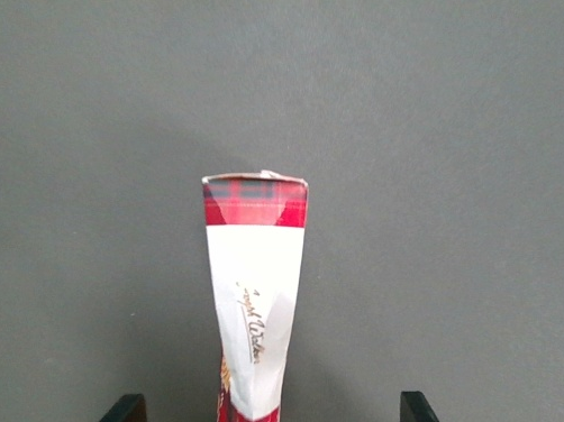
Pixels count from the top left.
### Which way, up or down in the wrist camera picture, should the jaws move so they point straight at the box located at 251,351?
up

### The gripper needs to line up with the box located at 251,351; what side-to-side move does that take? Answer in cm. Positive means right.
-0.7

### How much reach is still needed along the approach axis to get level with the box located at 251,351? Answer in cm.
0.7

